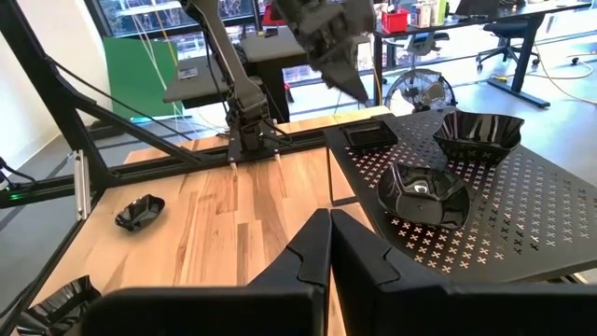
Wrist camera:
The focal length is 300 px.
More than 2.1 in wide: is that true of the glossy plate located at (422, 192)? Yep
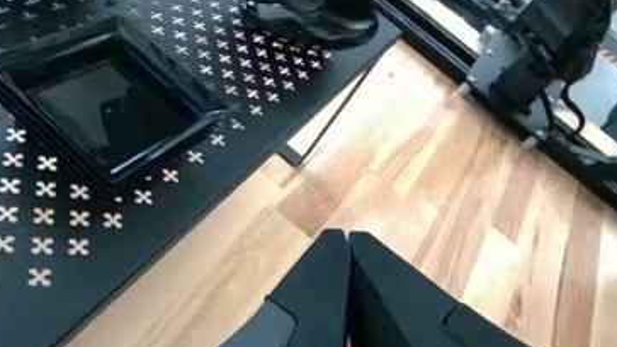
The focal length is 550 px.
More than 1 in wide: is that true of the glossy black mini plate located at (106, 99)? Yep
